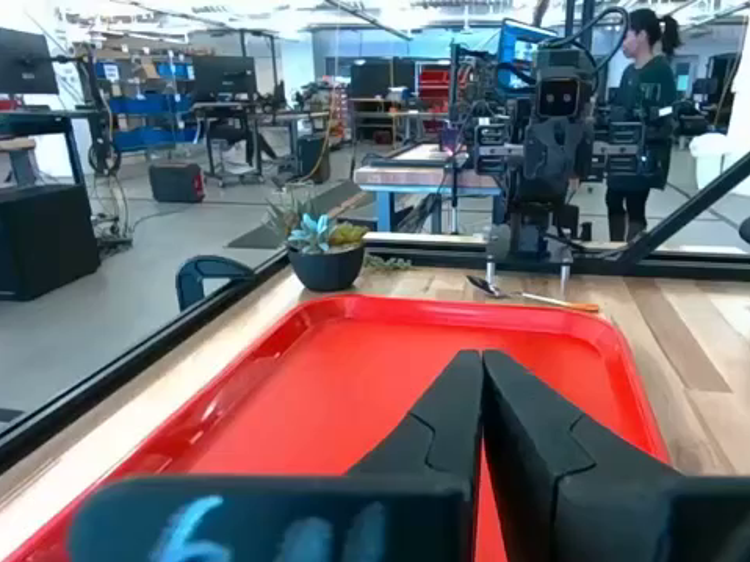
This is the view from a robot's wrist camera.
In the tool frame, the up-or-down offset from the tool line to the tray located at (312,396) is 19cm down.
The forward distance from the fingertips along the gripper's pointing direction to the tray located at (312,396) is 28cm.
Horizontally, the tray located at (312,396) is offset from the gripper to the left.
